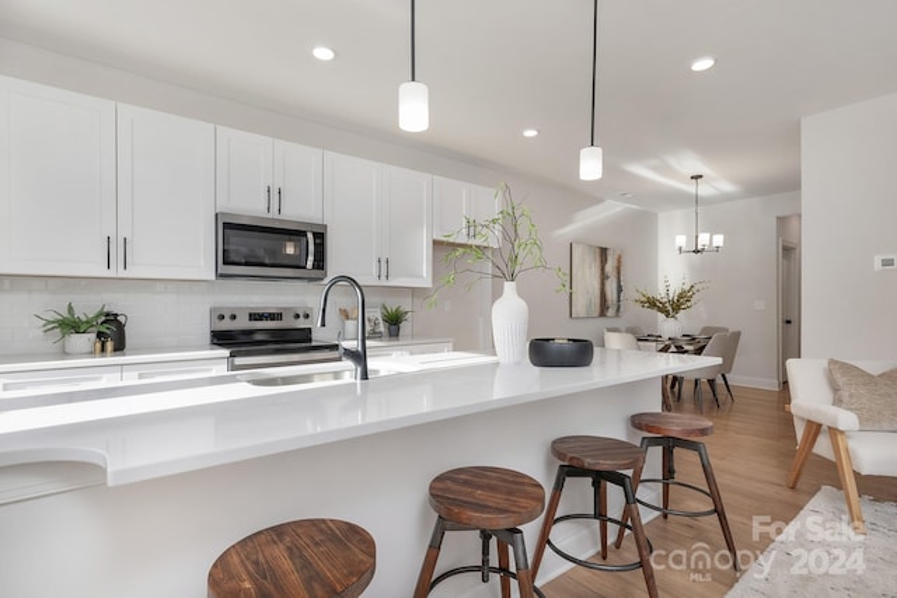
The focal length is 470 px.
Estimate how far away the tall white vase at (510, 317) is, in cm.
205.5
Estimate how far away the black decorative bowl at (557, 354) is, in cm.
194.3
